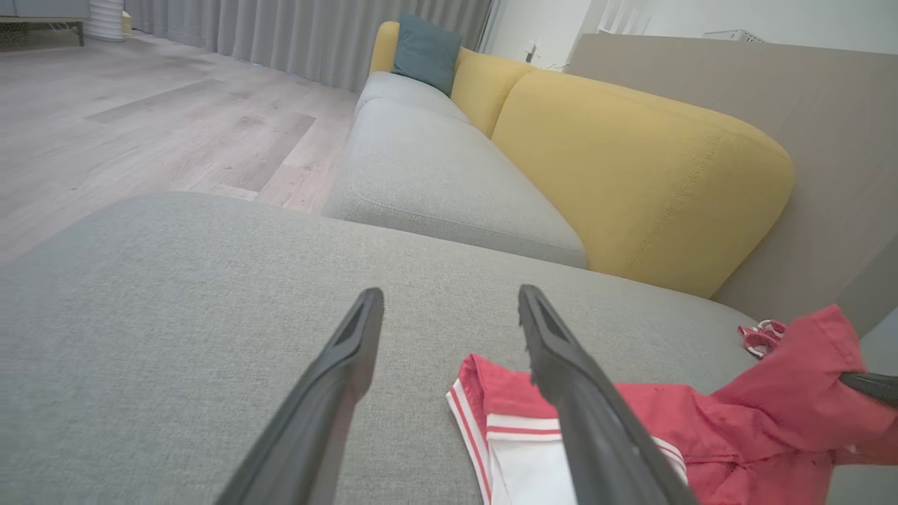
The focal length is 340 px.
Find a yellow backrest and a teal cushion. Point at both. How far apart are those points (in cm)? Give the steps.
Yellow backrest: at (662, 176), depth: about 67.9 cm
Teal cushion: at (429, 46), depth: about 242.3 cm
Difference in the image plane: about 151.3 cm
Depth difference = 242.3 - 67.9 = 174.4 cm
Straight-line distance = sqrt(difference in the image plane^2 + depth difference^2) = sqrt(151.3^2 + 174.4^2) = 230.9 cm
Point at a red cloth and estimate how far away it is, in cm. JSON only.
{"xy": [762, 435], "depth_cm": 24.8}
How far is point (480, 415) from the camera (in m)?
0.24
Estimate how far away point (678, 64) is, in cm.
106.7
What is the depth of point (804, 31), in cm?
95.6
